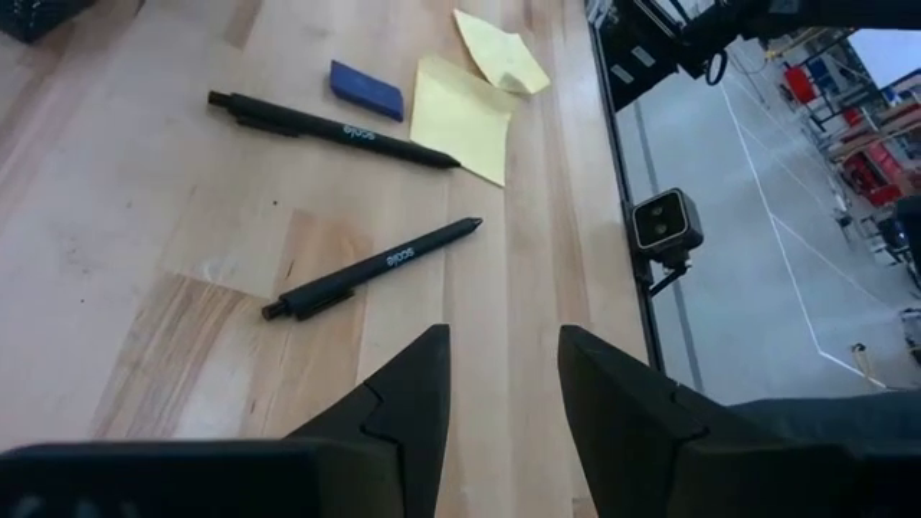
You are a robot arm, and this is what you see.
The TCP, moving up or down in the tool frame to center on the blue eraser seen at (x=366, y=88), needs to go 59 mm up.
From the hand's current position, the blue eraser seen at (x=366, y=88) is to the left.
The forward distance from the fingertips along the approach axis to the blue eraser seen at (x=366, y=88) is 194 mm.
